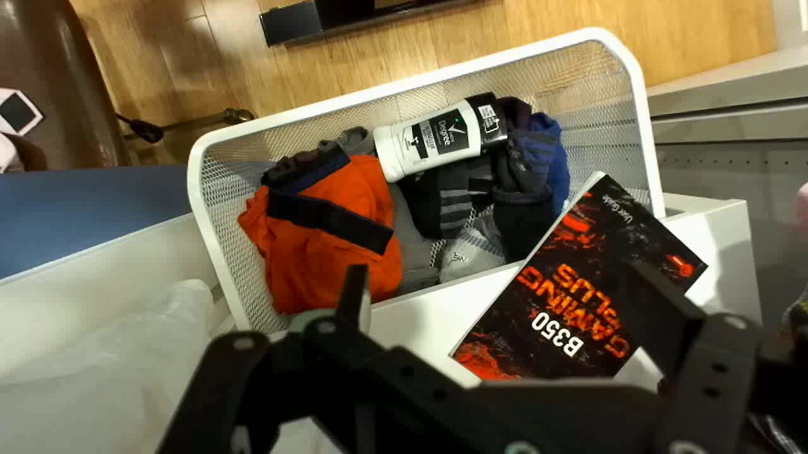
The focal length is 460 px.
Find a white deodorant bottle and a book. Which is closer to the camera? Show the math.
White deodorant bottle: pixel (447, 136), depth ≈ 51.1 cm
Book: pixel (548, 333), depth ≈ 41.8 cm
Compare the depths: 41.8 < 51.1
Closer: book
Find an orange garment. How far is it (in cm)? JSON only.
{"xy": [310, 256], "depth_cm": 48.1}
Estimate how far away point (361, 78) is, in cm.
127.5
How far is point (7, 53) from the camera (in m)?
0.848
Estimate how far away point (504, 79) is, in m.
0.502
